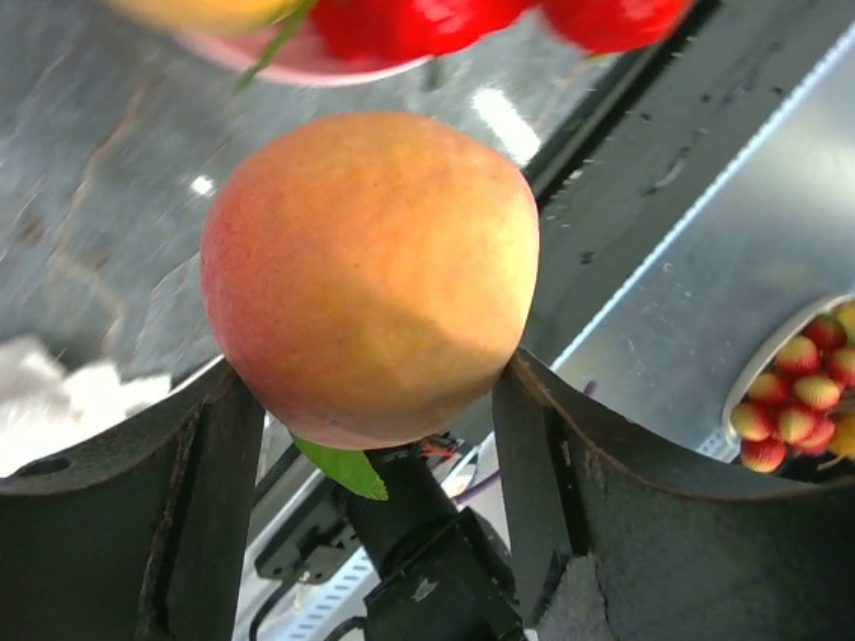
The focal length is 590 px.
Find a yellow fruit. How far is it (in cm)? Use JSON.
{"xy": [369, 251], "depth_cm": 10.0}
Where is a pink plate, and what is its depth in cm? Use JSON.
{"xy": [302, 65], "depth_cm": 21.8}
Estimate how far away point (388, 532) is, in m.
0.347
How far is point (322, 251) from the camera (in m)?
0.101
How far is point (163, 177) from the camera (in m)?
0.242
